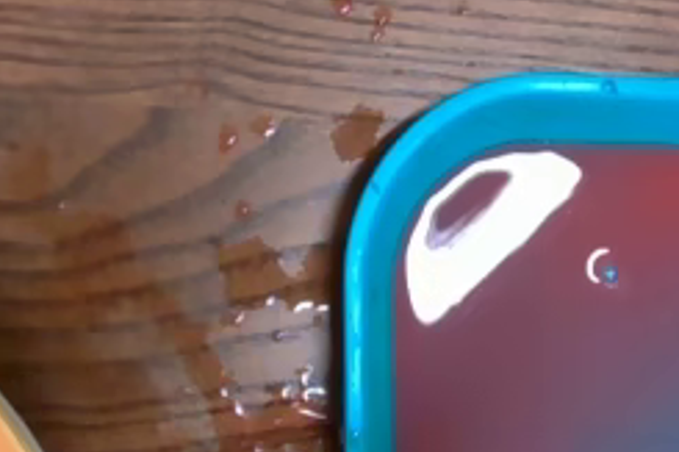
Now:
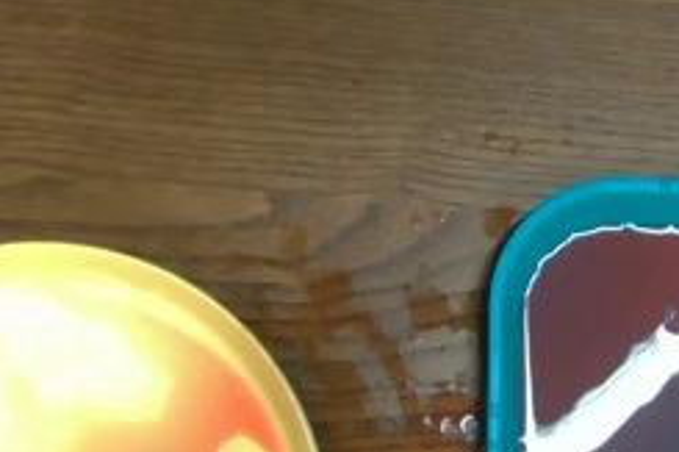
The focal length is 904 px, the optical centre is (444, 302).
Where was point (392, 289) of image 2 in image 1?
[193, 245]
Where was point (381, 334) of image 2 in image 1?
[178, 315]
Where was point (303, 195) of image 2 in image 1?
[40, 93]
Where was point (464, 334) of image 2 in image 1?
[307, 310]
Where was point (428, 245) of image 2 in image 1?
[248, 174]
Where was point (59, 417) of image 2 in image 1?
out of view
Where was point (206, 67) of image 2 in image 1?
out of view
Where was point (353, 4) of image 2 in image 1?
out of view
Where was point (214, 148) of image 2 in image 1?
out of view
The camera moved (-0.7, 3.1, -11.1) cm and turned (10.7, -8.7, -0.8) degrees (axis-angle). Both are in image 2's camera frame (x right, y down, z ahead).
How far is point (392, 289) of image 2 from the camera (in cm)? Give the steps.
In image 1: (193, 245)
Lens distortion: small
Without the rotation = (193, 245) rotated by (-10.7, 8.7, 0.8) degrees = (335, 411)
Disparity in y = 411 − 289 = 122 px
Pixels from centre = 411 − 302 = 109 px
Depth = (focal length × move down − pixels from centre × move ahead) ÷ disparity = (904 × 3.1 − 109 × (-11.1)) ÷ 122 = (2802.4 − (-1209.9)) ÷ 122 = 4012.3 ÷ 122 = 32.9 cm
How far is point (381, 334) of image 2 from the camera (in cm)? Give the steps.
In image 1: (178, 315)
Lens distortion: small
Without the rotation = (178, 315) rotated by (-10.7, 8.7, 0.8) degrees = (317, 481)
Disparity in y = 481 − 334 = 147 px
Pixels from centre = 481 − 302 = 179 px
Depth = (focal length × move down − pixels from centre × move ahead) ÷ disparity = (904 × 3.1 − 179 × (-11.1)) ÷ 147 = (2802.4 − (-1986.9)) ÷ 147 = 4789.3 ÷ 147 = 32.6 cm
